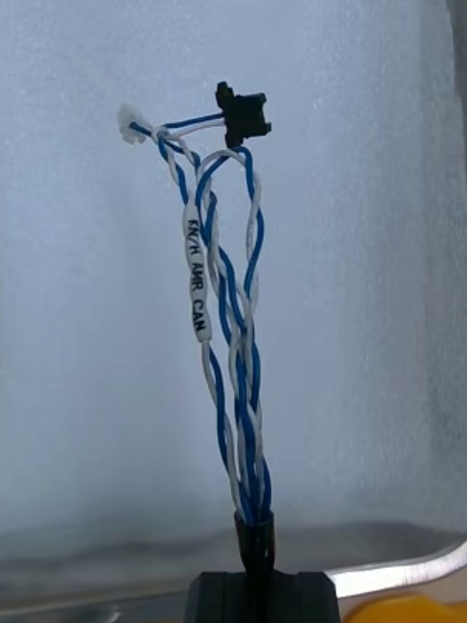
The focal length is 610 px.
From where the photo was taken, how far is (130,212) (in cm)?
19.6

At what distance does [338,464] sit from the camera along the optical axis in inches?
8.75

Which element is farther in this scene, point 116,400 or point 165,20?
point 116,400

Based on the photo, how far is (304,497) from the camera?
0.736 feet

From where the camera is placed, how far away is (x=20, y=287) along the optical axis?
20.1 centimetres

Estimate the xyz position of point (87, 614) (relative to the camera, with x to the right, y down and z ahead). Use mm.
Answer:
(-48, 99, 203)

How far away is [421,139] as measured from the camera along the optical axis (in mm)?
192

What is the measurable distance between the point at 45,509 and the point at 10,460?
0.074 feet

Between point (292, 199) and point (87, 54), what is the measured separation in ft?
0.251

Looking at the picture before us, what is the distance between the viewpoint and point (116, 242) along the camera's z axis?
198 mm

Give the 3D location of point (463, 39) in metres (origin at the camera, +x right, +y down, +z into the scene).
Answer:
(0.069, -0.082, 0.176)

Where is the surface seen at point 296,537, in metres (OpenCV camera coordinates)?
(0.023, 0.080, 0.217)

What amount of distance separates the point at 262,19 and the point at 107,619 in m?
0.198

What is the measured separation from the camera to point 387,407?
0.714 ft

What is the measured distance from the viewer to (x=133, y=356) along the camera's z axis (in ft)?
0.684

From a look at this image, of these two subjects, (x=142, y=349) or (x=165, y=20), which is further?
(x=142, y=349)

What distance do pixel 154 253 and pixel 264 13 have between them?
0.082 metres

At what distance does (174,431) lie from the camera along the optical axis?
21.6 centimetres

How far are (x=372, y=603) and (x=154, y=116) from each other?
205 millimetres

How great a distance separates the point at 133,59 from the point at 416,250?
110 millimetres
